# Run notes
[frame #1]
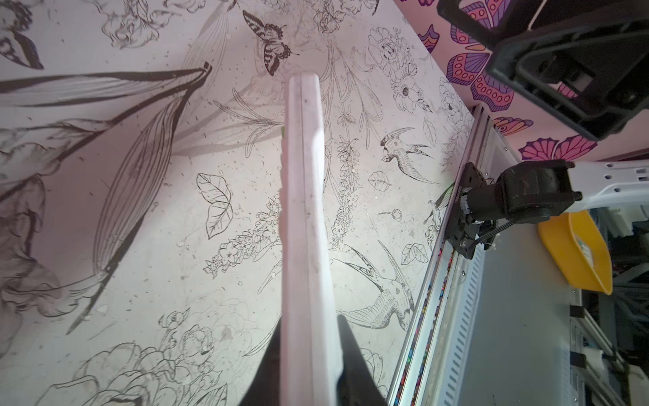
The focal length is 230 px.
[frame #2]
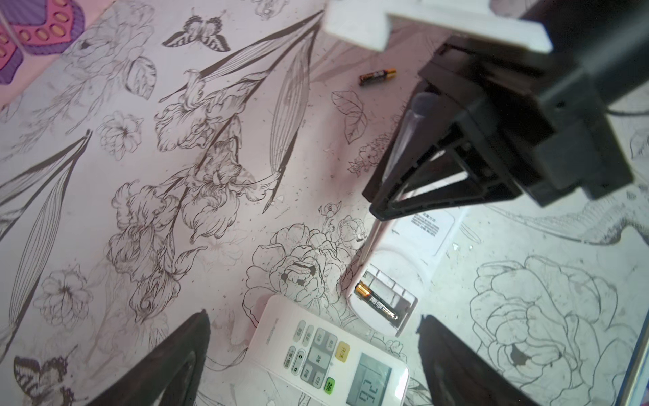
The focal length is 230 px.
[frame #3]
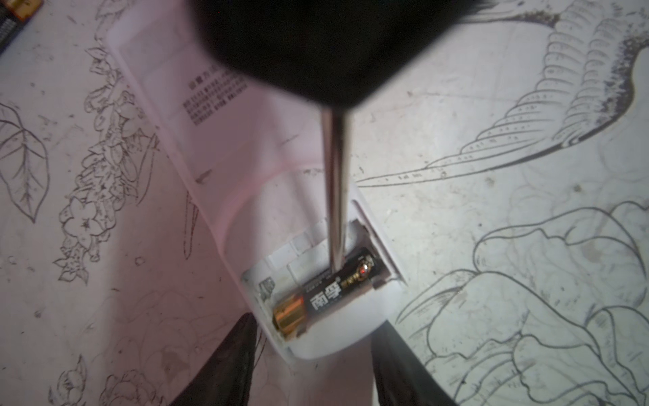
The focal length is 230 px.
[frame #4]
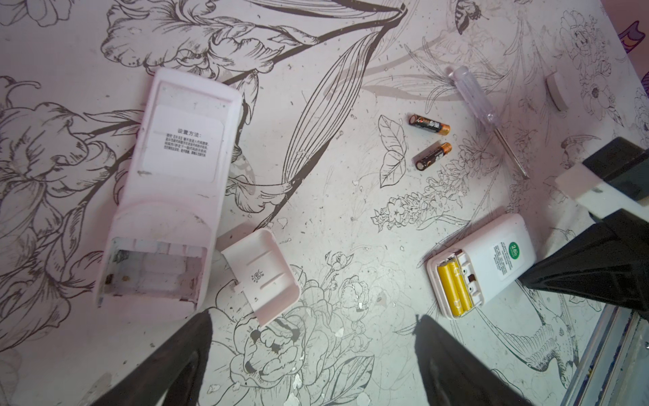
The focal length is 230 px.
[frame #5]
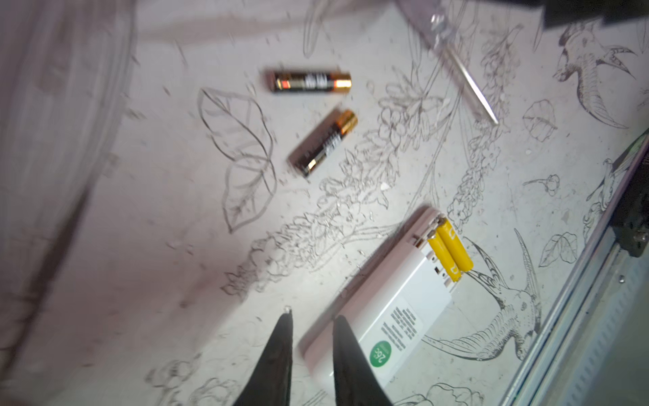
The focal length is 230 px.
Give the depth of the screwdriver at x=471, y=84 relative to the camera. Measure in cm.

16.5 cm.

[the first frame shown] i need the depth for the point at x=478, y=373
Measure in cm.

38.5 cm.

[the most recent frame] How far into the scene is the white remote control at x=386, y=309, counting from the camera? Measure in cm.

13.7 cm.

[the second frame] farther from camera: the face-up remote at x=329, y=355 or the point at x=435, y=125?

The face-up remote at x=329, y=355.

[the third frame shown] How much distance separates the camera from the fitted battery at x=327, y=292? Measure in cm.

8.5 cm.

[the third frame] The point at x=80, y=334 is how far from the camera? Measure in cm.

10.5 cm.

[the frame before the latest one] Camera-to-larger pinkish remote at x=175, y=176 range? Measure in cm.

14.2 cm.

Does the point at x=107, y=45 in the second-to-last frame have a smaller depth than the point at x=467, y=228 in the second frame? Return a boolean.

True

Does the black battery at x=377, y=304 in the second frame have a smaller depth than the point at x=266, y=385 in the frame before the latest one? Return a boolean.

False

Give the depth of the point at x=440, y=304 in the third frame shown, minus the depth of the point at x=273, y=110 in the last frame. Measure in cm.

-2.6 cm.

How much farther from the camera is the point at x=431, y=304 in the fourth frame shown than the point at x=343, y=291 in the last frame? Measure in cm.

6.3 cm.

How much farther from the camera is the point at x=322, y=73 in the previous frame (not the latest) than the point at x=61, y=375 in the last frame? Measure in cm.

10.2 cm.

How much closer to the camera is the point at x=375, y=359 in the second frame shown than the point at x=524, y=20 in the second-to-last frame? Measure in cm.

13.2 cm.

